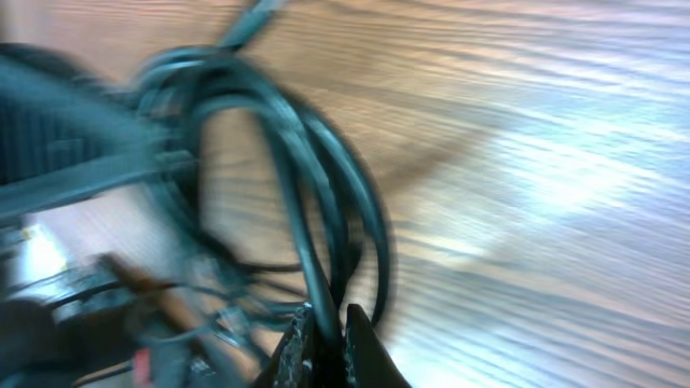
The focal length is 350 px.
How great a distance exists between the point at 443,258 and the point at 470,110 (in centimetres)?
10.4

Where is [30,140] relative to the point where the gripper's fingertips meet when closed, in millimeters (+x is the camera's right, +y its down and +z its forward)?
(-107, -53, 25)

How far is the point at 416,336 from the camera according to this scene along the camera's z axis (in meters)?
0.253

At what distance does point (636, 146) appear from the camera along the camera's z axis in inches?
7.51

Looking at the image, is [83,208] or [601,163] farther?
[83,208]

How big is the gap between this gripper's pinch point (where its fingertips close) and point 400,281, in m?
0.175

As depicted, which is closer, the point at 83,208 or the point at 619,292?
the point at 619,292

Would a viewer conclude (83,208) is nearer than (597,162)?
No

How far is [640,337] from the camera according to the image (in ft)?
0.610

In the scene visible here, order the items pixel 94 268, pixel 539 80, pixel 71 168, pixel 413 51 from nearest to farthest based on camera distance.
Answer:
pixel 71 168 < pixel 539 80 < pixel 413 51 < pixel 94 268

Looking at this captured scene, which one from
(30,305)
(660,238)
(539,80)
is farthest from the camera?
(30,305)

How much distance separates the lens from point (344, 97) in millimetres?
298

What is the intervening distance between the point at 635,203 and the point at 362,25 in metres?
0.228

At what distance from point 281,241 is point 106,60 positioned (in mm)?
471

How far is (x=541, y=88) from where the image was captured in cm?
21.7

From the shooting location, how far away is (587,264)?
0.656 feet

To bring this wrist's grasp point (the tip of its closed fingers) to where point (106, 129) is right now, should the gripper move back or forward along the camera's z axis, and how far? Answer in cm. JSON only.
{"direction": "forward", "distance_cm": 2.4}

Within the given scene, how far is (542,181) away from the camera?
0.214 m

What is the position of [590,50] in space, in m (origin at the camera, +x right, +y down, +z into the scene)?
(0.147, -0.084, 0.204)

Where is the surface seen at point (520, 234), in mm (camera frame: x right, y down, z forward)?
(112, 27, 220)

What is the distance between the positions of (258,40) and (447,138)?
0.231 meters

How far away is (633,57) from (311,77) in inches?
9.06

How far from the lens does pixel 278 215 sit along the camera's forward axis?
0.333m

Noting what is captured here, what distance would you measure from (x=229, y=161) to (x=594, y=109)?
31.9 cm

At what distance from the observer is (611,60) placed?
199 mm

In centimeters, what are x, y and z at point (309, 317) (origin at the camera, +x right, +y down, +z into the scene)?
(-0.7, 2.8, 7.9)

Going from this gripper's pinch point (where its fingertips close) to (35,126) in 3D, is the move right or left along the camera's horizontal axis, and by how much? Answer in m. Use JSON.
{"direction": "left", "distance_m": 0.105}
